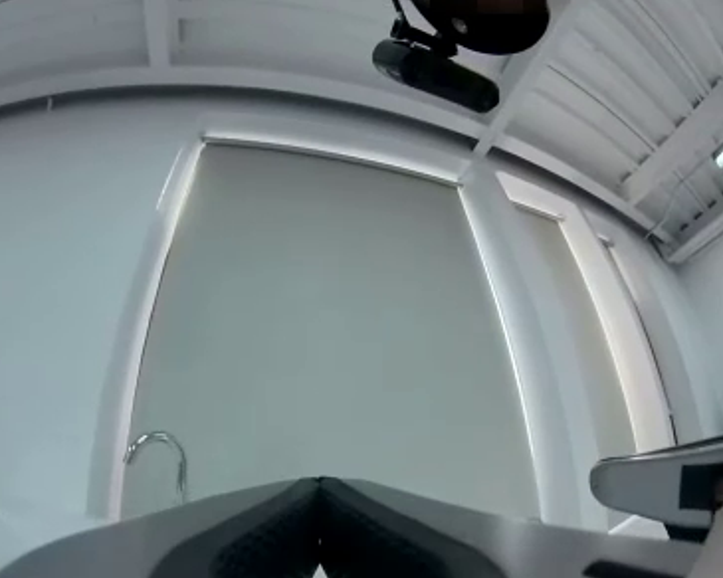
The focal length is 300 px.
nearer the camera? the point at 308,408 or the faucet @ 157,436
the faucet @ 157,436
Please report the distance between the lens and the point at 78,262. (Unit: centimetres) Roughly is fine. Don't use digits.
seventy-four centimetres
Is the point at 581,196 out past 500 centimetres from the camera? Write 1 for yes and 0 for no.
0
Is it the case that the point at 403,373 lies farther from the camera than the point at 347,466? Write 1 for yes and 0 for no.
1
depth check: the point at 236,90 beyond the point at 48,238? Write 1 for yes and 0 for no.
1
If I drew a straight line from the point at 308,408 to the faucet @ 157,436, how long would it be, in centimetres? Roughly is fine. Don't use digits.
fifty centimetres
